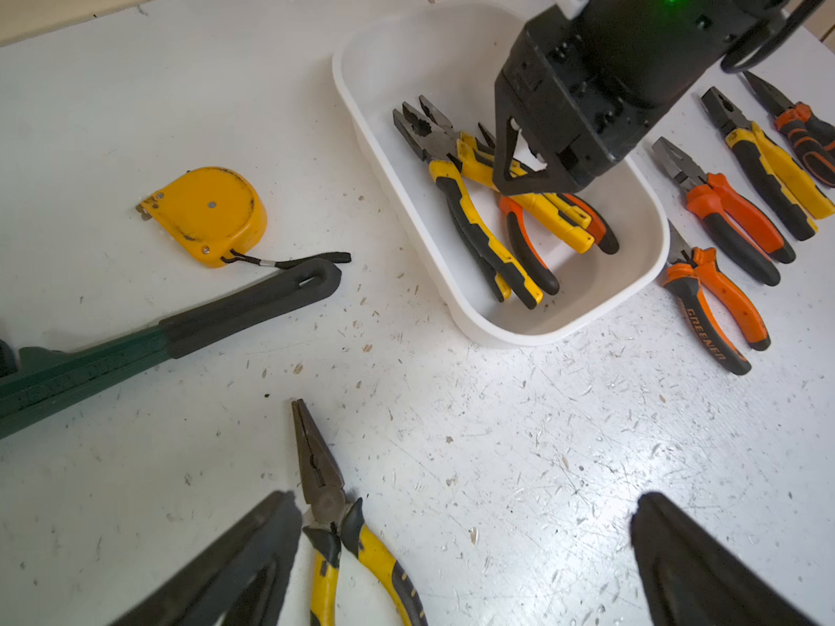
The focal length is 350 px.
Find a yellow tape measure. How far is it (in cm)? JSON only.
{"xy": [207, 217], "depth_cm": 22.8}
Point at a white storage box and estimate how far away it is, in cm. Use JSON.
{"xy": [381, 71], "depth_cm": 28.7}
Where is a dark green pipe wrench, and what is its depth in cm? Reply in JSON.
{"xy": [130, 352], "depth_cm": 20.4}
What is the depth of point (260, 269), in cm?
24.4
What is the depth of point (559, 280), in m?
0.28
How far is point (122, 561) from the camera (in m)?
0.19
